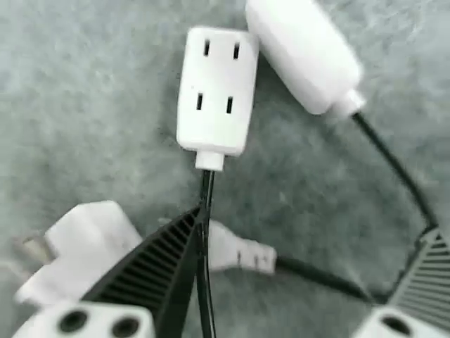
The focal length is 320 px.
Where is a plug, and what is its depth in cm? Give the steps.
Location: (216, 94)
Opposite edges: (208, 169), (223, 29)
Size in pixels = √((223 - 208)² + (169 - 29)²) = 141 px
Real size ≈ 5.7 cm
Distance from the camera = focal length · real size / size in pixels = 320 · 5.7 / 141 = 12.9 cm
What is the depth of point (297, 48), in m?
0.117
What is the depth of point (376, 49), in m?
0.134
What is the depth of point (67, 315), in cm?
7.2
